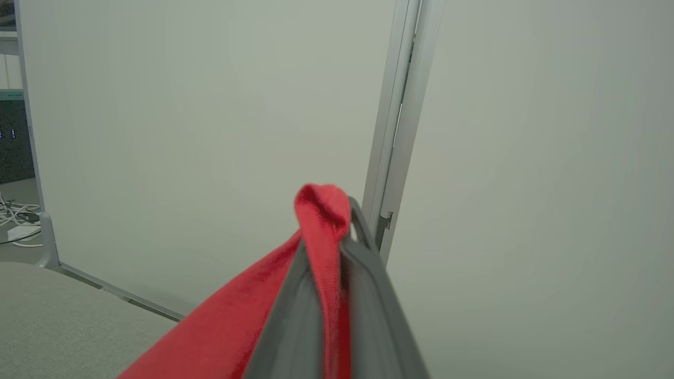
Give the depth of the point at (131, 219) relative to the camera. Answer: Estimated at 74.1 cm.
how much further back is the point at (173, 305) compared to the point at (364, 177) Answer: I'd say 25.8 cm.
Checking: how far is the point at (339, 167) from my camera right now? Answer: Its depth is about 53.0 cm.
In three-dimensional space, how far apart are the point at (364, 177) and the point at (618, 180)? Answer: They're about 37.9 cm apart.
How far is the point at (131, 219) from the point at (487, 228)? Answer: It comes to 83.0 cm.
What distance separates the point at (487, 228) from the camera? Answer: It's 47.1 cm away.
